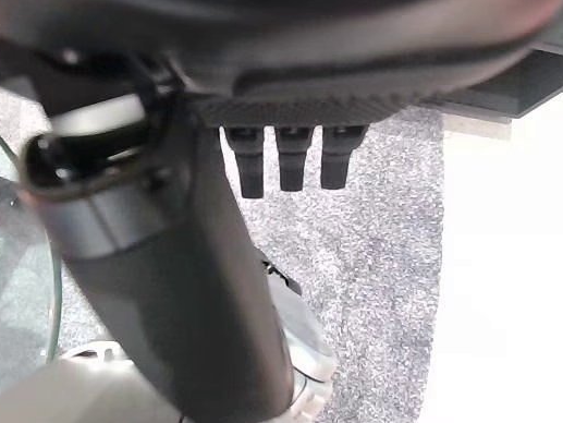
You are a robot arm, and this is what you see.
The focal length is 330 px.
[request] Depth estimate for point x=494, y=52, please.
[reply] 5.1 cm
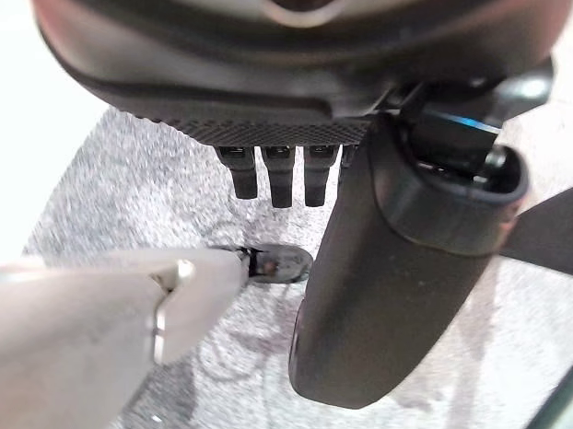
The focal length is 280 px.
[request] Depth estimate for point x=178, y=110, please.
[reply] 6.3 cm
